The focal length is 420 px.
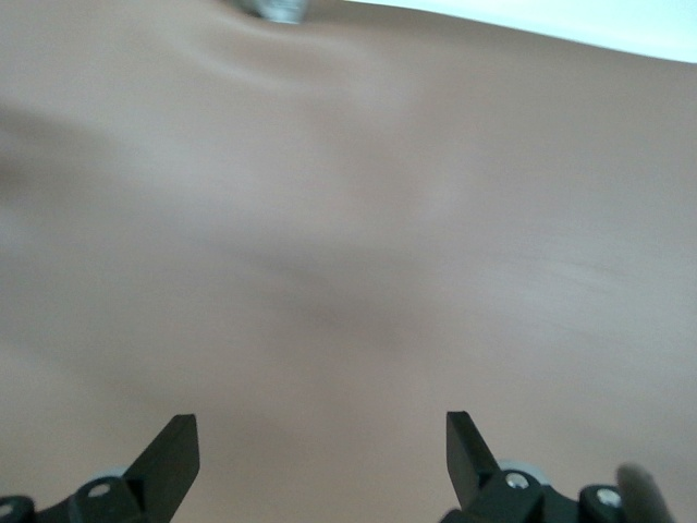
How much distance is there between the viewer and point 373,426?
0.465 meters

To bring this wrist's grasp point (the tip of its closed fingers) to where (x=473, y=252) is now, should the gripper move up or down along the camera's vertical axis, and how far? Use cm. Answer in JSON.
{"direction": "up", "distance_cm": 7.1}

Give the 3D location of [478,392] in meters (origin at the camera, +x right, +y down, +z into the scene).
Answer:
(0.134, 0.137, 0.443)

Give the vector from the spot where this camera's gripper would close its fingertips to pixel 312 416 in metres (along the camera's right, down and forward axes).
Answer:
(-0.034, 0.115, 0.316)

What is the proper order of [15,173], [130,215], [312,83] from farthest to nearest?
[15,173]
[130,215]
[312,83]

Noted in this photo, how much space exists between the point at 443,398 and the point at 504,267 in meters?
0.153

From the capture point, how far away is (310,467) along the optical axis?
0.479 meters

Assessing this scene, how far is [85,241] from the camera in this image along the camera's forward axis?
54.0 cm

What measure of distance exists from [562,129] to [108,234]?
547 millimetres

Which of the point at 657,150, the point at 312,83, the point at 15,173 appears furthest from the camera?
the point at 15,173

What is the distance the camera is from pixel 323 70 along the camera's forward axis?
489 millimetres

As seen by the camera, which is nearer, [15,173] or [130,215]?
[130,215]

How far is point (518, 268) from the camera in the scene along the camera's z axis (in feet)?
1.437

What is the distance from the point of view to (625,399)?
413 millimetres

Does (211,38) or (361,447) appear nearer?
(361,447)

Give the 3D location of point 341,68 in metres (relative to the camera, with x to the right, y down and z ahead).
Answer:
(-0.011, -0.225, 0.484)

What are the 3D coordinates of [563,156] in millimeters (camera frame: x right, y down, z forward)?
(219, -110, 432)

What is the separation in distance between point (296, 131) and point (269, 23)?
0.457ft

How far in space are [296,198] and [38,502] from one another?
1.707 ft

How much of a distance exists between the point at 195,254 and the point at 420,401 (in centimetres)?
31.4

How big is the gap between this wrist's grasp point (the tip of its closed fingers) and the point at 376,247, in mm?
318

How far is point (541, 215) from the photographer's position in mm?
435

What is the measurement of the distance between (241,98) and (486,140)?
0.957ft

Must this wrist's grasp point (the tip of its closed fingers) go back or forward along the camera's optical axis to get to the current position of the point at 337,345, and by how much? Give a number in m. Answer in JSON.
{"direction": "forward", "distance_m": 0.312}

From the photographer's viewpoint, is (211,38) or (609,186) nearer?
(609,186)

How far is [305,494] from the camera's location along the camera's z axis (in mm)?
479

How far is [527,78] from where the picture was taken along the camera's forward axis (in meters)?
0.441
